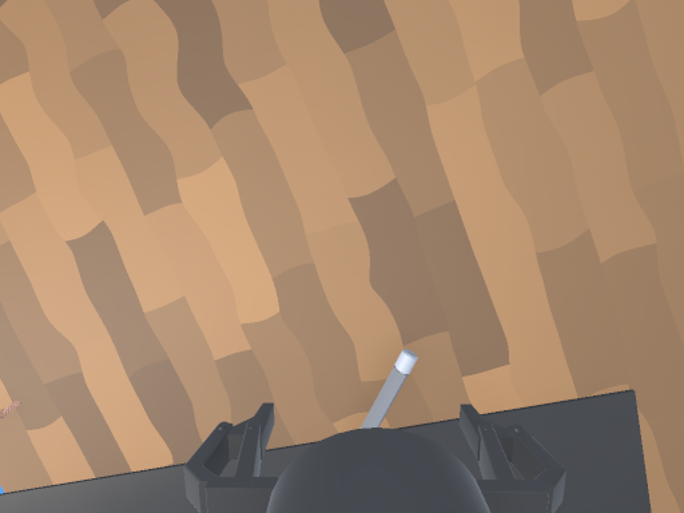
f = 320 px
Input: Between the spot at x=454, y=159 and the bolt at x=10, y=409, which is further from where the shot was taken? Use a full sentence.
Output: In terms of distance to the camera, between the bolt at x=10, y=409 and the spot at x=454, y=159 the larger belongs to the bolt at x=10, y=409.
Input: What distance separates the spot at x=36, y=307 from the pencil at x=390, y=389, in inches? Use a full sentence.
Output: Between the spot at x=36, y=307 and the pencil at x=390, y=389, the distance is 9.3 inches.
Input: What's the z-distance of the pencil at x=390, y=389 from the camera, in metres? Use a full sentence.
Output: In camera coordinates, the pencil at x=390, y=389 has a depth of 0.189 metres.
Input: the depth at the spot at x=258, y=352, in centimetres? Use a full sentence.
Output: Seen from the camera, the spot at x=258, y=352 lies at a depth of 20.4 centimetres.
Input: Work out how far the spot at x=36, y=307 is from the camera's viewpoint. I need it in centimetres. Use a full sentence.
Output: The spot at x=36, y=307 sits 21.1 centimetres from the camera.
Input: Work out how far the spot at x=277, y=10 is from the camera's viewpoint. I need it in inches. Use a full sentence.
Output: The distance from the camera to the spot at x=277, y=10 is 7.0 inches.
